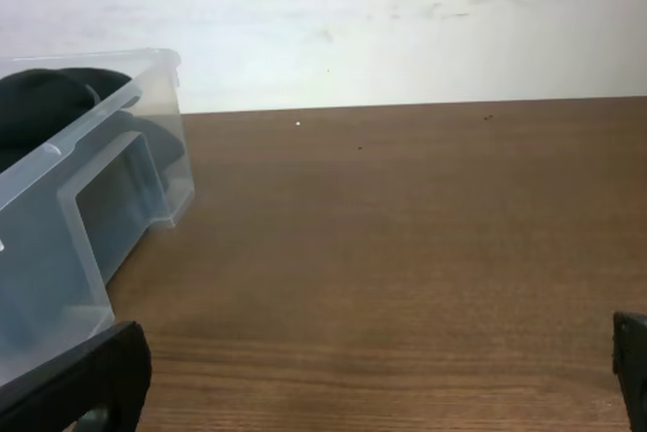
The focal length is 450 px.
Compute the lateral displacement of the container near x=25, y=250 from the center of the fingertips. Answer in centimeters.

Should be 18 cm left.

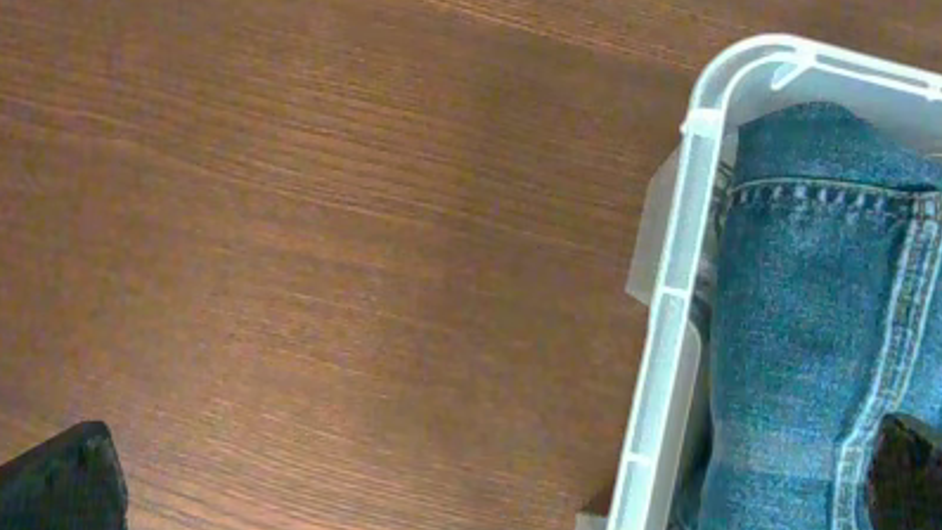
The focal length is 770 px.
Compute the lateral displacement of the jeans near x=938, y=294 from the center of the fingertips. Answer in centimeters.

Should be 14 cm right.

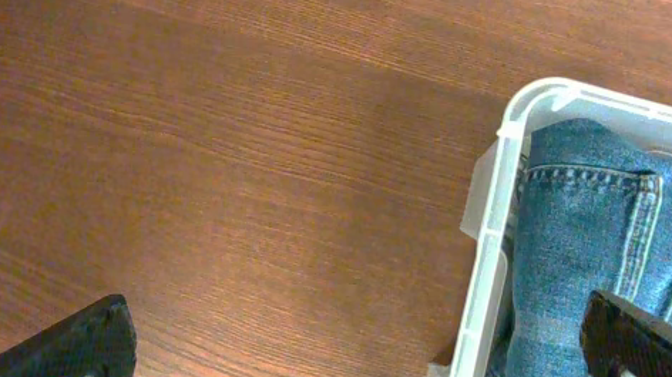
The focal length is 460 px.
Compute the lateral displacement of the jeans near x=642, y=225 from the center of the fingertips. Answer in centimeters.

Should be 15 cm right.

